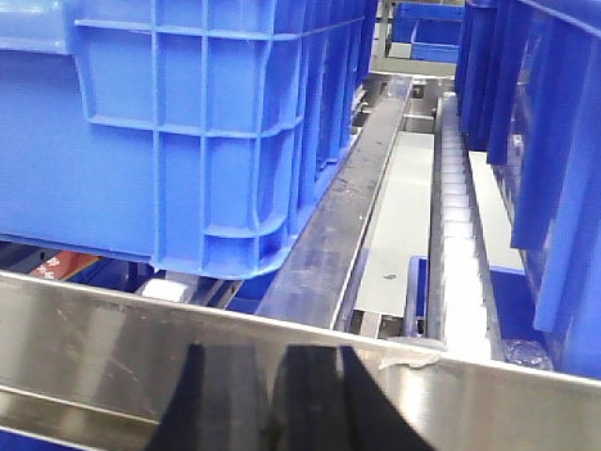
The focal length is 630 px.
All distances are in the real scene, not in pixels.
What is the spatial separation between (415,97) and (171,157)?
889mm

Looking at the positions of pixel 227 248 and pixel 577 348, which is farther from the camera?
pixel 227 248

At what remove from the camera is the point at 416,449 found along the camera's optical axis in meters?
0.082

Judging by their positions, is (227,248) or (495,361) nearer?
(495,361)

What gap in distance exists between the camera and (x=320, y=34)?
1.365ft

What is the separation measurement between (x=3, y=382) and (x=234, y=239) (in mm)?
141

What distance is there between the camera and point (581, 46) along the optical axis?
320 mm

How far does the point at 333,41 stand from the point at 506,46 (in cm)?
19.3

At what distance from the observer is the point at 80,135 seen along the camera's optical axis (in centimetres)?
35.2

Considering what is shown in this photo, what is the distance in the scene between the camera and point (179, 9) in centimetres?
31.0

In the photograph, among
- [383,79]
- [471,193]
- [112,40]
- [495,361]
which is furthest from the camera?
[383,79]

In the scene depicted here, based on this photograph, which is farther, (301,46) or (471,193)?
(471,193)

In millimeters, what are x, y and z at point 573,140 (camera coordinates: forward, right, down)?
(297, 123, -39)

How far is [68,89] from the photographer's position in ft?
1.120

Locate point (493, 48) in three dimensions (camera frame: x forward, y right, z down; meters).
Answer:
(0.676, 0.200, -0.185)

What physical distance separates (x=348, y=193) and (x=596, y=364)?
223mm

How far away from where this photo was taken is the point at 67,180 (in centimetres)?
36.4

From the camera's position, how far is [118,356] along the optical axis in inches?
12.06

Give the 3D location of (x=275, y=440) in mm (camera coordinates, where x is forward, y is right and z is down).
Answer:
(89, -4, 30)

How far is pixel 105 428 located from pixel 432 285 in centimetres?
20.0

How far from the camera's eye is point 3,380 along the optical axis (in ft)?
1.077

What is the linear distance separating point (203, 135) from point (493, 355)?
0.175 metres

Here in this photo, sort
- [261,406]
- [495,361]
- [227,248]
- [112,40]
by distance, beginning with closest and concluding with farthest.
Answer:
1. [261,406]
2. [495,361]
3. [112,40]
4. [227,248]
